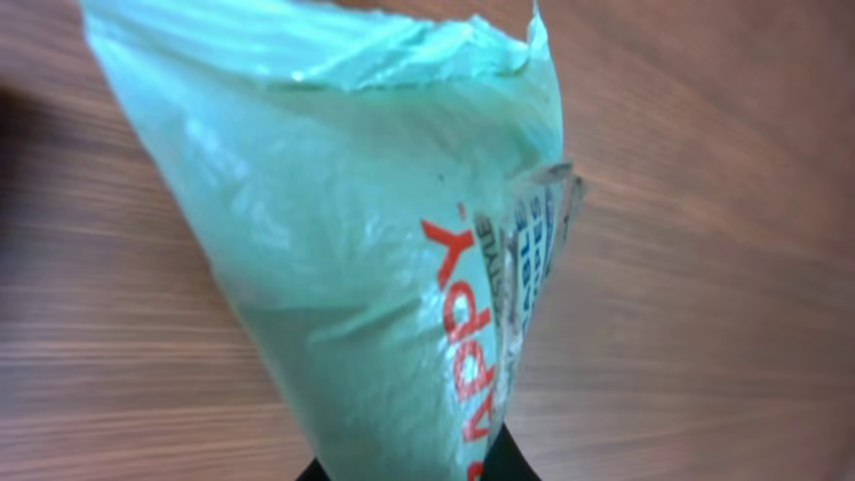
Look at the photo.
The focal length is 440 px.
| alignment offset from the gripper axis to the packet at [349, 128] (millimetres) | 19 left, 51 up |
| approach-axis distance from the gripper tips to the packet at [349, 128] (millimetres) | 38 |
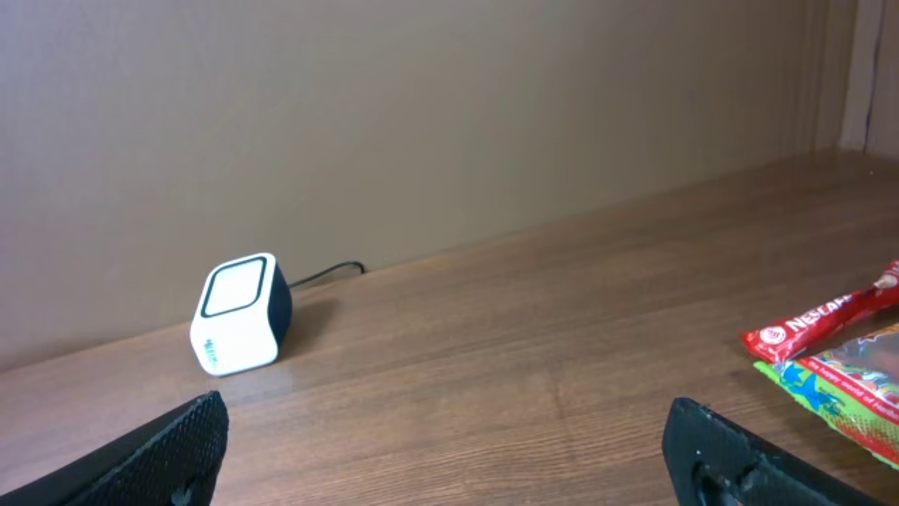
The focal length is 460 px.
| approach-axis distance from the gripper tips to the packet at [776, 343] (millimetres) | 190 |
